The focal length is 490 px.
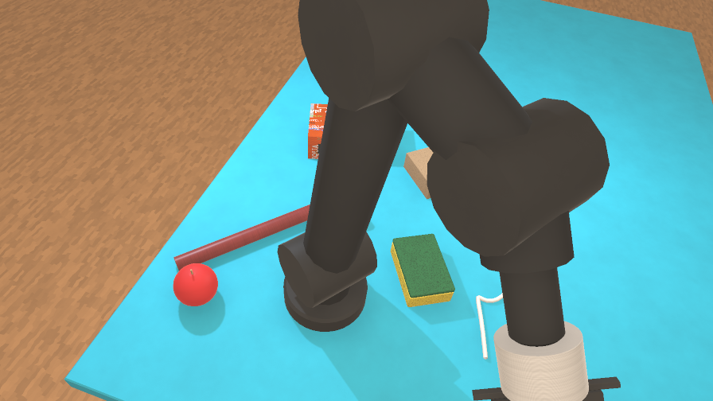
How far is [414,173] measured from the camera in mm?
919

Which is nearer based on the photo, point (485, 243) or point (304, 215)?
point (485, 243)

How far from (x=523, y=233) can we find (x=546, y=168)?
4.9 centimetres

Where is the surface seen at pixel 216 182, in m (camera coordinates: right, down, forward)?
(-0.256, -0.033, 0.890)

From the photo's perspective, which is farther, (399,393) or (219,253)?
(219,253)

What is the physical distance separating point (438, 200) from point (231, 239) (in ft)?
1.526

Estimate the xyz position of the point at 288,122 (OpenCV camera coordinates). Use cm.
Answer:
(-14.3, -16.4, 101.9)

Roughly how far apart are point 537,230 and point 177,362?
0.527m

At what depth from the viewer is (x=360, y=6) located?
0.974 feet

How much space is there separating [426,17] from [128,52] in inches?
106.28

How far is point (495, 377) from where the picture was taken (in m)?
0.685

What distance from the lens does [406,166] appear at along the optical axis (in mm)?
943

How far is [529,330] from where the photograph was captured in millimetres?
392

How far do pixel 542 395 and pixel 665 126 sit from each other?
0.970 meters

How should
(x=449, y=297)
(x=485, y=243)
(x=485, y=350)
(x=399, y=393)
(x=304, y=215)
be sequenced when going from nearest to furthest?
(x=485, y=243) < (x=399, y=393) < (x=485, y=350) < (x=449, y=297) < (x=304, y=215)

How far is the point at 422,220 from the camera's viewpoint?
86.7 centimetres

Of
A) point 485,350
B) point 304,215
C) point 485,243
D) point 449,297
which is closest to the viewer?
point 485,243

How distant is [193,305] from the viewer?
698 millimetres

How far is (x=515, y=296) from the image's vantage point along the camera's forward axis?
0.392 meters

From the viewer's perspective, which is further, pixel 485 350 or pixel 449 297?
pixel 449 297

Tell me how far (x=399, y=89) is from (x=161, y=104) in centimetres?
225.4

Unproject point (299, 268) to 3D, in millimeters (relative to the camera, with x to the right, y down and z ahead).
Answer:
(-73, 87, 624)

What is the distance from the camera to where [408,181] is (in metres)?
0.929
